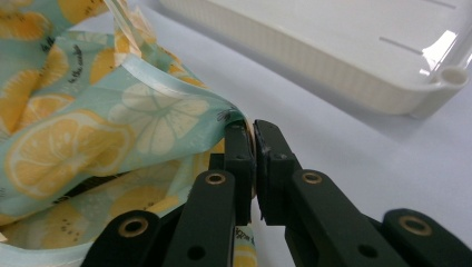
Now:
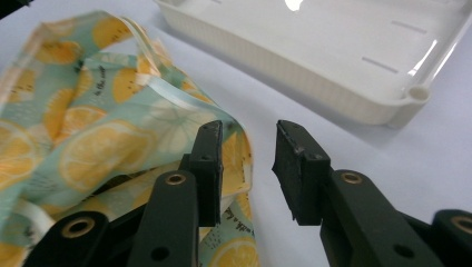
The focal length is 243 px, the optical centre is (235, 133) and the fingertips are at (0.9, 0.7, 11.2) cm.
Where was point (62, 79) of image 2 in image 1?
[25, 58]
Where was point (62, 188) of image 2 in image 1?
[12, 194]
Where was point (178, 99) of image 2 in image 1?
[159, 83]
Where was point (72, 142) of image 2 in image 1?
[25, 136]
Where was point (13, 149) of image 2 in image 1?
out of view
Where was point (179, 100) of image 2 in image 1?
[160, 84]
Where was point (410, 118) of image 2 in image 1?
[439, 106]
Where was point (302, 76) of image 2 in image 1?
[310, 57]
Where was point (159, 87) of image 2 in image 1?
[135, 67]
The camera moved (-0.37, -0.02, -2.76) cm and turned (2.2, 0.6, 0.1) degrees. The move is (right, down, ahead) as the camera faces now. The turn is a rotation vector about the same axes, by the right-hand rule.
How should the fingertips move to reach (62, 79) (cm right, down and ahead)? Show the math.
Same point in image 1: (25, 58)
Lens distortion: small
Corrected for the turn = (25, 58) rotated by (-2.2, -0.6, -0.1) degrees = (23, 68)
Disparity in x = 23 - 62 = -39 px
Pixels from centre = 23 - 235 = -212 px
Depth = (focal length * move right - pixels from centre * move ahead) / disparity = (243 * (-0.37) - (-212) * (-2.76)) / (-39) = (-89.91 - 585.12) / (-39) = -675.03 / (-39) = 17.3 cm
Right of the camera ≈ -12.5 cm
Down from the camera ≈ -3.9 cm
From the fingertips = (right, down, depth) - fingertips = (-12.5, -3.9, 17.3) - (0.9, 0.7, 11.2) = (-13.4, -4.6, 6.1) cm
If I closed now, would that point be between the fingertips? no
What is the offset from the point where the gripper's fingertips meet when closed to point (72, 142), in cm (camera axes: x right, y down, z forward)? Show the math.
Same point in image 1: (25, 136)
Lens distortion: small
Corrected for the turn = (25, 136) rotated by (-2.2, -0.6, -0.1) degrees = (20, 146)
Disparity in x = 20 - 72 = -52 px
Pixels from centre = 20 - 235 = -215 px
Depth = (focal length * move right - pixels from centre * move ahead) / disparity = (243 * (-0.37) - (-215) * (-2.76)) / (-52) = (-89.91 - 593.4) / (-52) = -683.31 / (-52) = 13.1 cm
Right of the camera = (x - centre x) * depth / focal length = (72 - 235) * 13.1 / 243 = -8.8 cm
Down from the camera = (y - centre y) * depth / focal length = (142 - 133) * 13.1 / 243 = 0.5 cm
From the fingertips = (right, down, depth) - fingertips = (-8.8, 0.5, 13.1) - (0.9, 0.7, 11.2) = (-9.7, -0.2, 1.9) cm
If I closed now, would that point be between the fingertips? no
